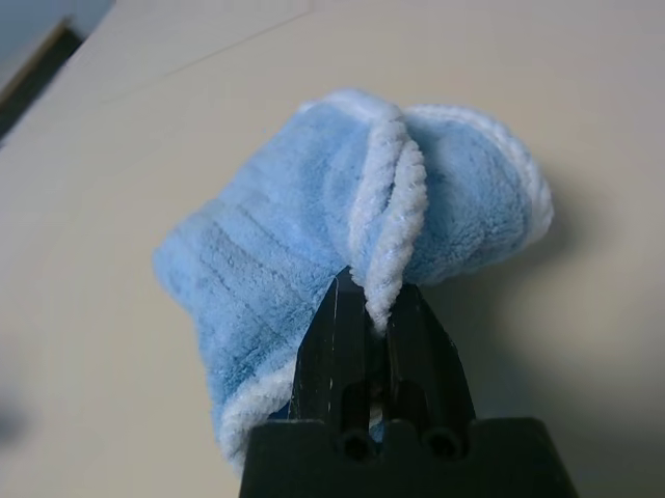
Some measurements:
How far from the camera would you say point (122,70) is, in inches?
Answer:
Around 22.7in
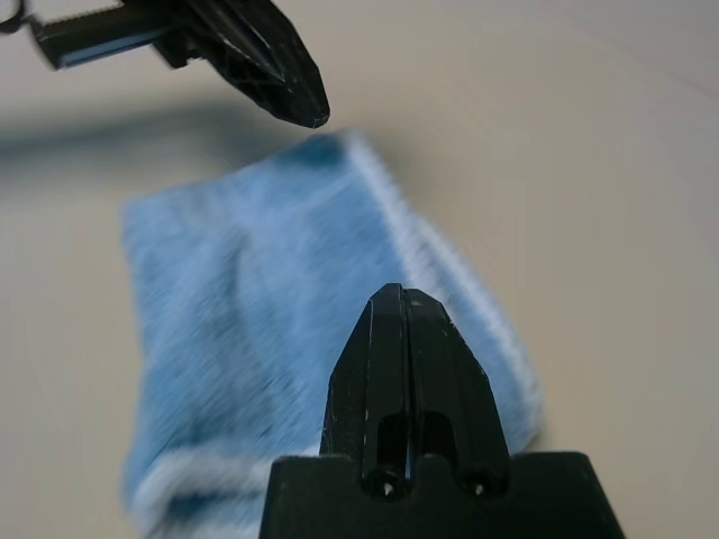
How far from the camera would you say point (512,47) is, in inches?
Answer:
Around 14.4in
